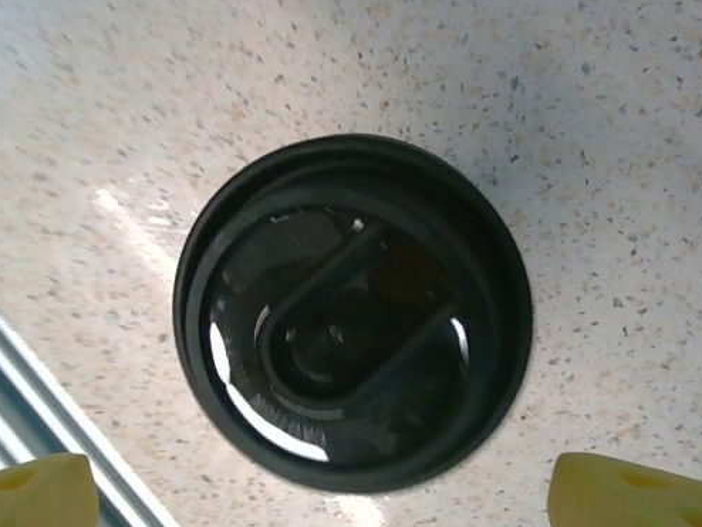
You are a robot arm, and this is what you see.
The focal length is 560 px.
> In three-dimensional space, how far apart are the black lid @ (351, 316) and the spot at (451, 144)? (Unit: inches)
5.2
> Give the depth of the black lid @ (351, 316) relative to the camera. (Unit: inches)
4.9
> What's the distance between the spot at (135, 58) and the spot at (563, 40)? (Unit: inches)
7.2
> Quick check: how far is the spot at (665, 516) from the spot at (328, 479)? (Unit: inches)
3.1
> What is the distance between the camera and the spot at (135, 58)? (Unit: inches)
9.8
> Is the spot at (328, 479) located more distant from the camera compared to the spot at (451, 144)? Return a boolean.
False
